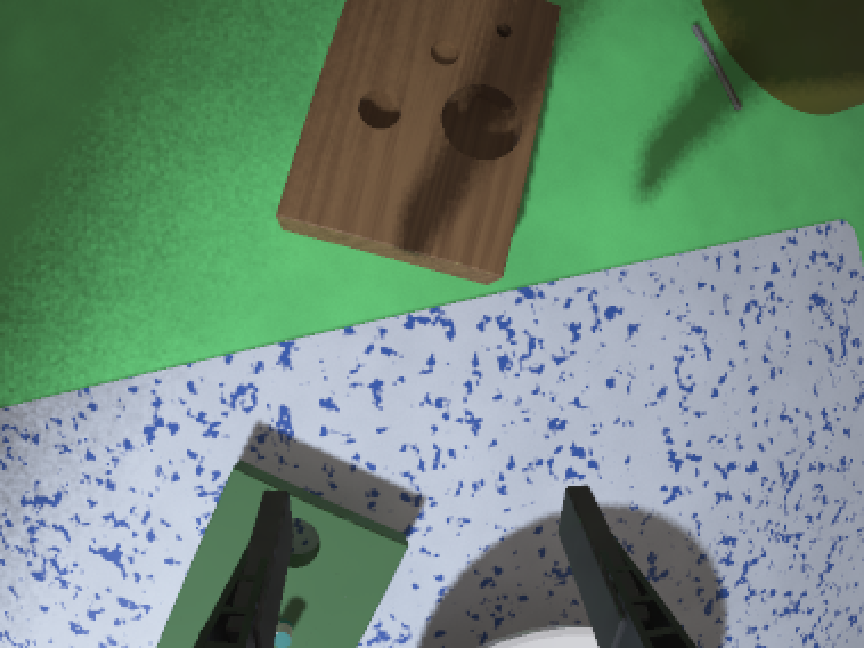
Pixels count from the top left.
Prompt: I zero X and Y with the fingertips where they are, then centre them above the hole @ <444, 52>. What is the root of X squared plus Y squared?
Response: Roughly 6 inches

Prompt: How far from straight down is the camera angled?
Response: Roughly 9 degrees

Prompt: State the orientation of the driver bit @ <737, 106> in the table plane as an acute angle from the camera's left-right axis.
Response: Roughly 65 degrees

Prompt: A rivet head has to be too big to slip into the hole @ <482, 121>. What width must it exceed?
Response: Roughly 1 inch

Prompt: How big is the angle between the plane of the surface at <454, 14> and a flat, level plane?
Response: Roughly 0 degrees

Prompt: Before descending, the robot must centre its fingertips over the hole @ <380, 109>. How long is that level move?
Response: Roughly 5 inches

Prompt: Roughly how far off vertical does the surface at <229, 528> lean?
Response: Roughly 90 degrees

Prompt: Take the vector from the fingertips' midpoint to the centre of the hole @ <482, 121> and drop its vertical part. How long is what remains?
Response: Roughly 5 inches

